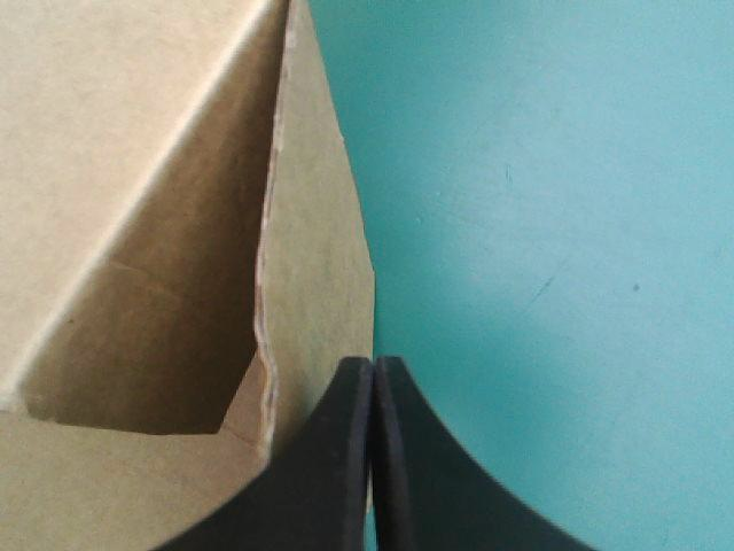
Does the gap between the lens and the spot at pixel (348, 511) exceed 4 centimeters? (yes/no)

Yes.

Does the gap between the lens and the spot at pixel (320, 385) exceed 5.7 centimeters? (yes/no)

Yes.

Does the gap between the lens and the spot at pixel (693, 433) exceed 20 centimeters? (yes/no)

Yes.

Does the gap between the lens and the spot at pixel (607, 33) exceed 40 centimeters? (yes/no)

No.

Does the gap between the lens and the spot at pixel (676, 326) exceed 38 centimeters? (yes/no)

No.

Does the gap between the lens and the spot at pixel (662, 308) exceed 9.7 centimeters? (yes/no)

Yes.

